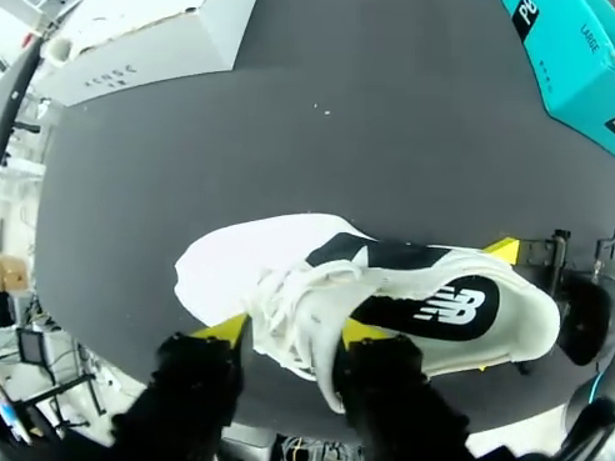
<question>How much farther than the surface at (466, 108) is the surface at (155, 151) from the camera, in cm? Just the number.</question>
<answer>3.7</answer>
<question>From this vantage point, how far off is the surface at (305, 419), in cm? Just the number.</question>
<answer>22.9</answer>
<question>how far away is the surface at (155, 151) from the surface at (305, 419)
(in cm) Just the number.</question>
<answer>34.5</answer>
